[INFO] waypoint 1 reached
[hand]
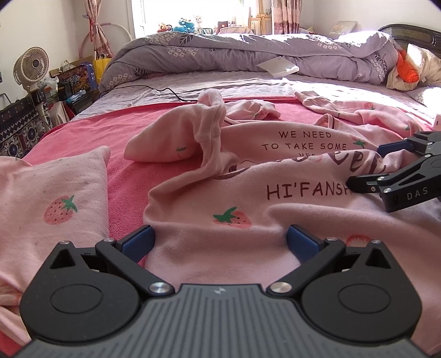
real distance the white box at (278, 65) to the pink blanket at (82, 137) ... 80 centimeters
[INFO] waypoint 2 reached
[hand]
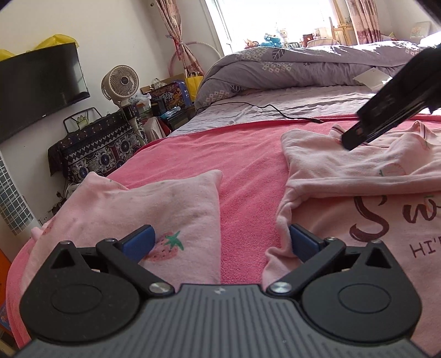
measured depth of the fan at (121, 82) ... 118 centimeters
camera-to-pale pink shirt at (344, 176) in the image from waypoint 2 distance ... 17 centimeters
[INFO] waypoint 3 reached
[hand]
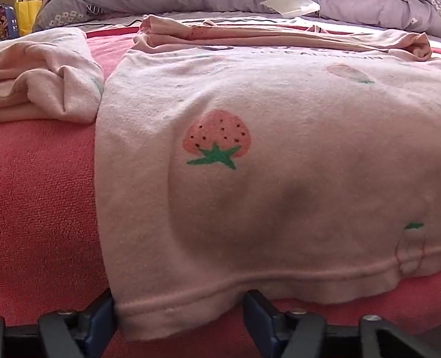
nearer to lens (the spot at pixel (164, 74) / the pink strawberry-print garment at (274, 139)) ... the pink strawberry-print garment at (274, 139)
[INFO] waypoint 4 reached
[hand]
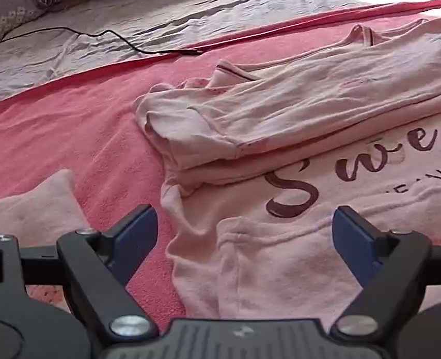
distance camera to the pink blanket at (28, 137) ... 39 centimeters
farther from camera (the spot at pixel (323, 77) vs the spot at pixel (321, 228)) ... the spot at pixel (323, 77)
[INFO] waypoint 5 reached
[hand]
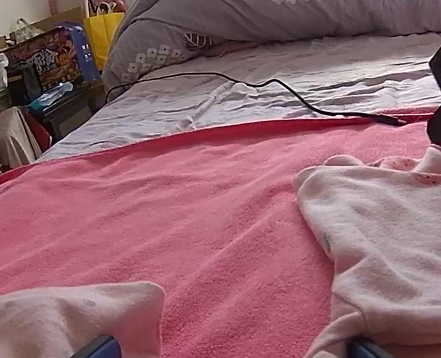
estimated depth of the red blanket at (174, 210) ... 31 centimeters
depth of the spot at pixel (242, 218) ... 27 centimeters
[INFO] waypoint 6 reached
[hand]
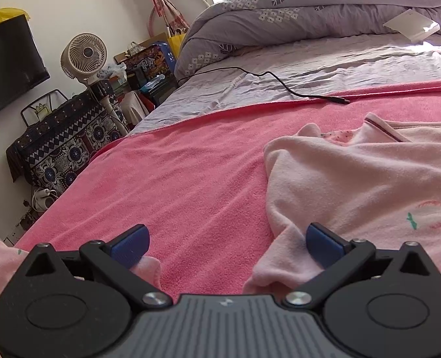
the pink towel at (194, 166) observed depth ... 28 centimeters
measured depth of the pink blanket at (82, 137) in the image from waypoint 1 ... 35 centimeters
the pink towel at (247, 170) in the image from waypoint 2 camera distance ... 26 centimeters
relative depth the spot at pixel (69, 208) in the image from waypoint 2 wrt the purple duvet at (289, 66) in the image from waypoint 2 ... -63 centimeters
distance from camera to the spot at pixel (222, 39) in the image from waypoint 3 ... 33 centimeters
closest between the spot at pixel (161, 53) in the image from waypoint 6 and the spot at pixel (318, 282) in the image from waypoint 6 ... the spot at pixel (318, 282) in the image from waypoint 6
